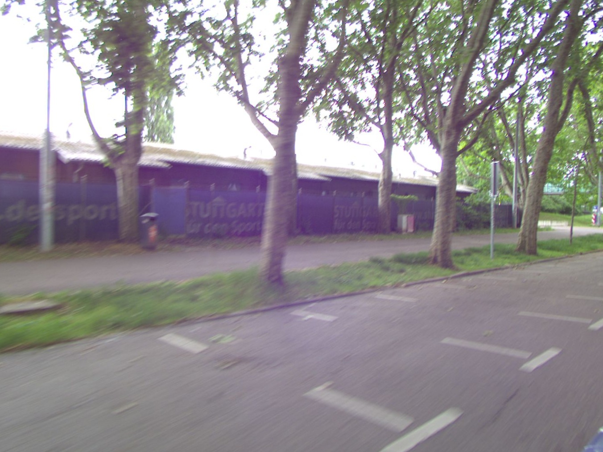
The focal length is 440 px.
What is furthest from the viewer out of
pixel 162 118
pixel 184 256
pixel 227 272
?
pixel 162 118

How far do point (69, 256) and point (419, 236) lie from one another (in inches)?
675

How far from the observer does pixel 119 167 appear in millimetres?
13647

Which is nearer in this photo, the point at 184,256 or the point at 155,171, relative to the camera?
the point at 184,256

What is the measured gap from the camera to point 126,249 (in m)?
13.0

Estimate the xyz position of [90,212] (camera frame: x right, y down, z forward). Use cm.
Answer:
(-702, -42, 1413)

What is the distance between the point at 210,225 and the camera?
17.6m

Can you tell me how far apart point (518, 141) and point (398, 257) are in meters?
30.0

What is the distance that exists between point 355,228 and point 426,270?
11382 millimetres

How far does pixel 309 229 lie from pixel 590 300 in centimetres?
1389

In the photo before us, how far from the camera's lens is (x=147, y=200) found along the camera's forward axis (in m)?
15.6

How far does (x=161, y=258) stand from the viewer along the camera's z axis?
12.0m

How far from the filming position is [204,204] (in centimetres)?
1736

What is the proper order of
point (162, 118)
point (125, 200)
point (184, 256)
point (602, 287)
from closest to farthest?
point (602, 287) → point (184, 256) → point (125, 200) → point (162, 118)

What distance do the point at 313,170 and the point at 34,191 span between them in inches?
732

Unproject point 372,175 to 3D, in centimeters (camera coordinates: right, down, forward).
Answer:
(524, -369, 3389)

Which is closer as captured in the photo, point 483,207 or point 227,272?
point 227,272

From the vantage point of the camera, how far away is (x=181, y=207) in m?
16.6

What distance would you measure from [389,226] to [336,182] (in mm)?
7626

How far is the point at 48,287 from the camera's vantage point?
25.5 ft

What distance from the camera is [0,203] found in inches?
480

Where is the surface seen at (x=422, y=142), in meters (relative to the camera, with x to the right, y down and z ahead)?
(11.35, -7.58, 42.97)

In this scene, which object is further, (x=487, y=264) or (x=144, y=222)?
(x=487, y=264)
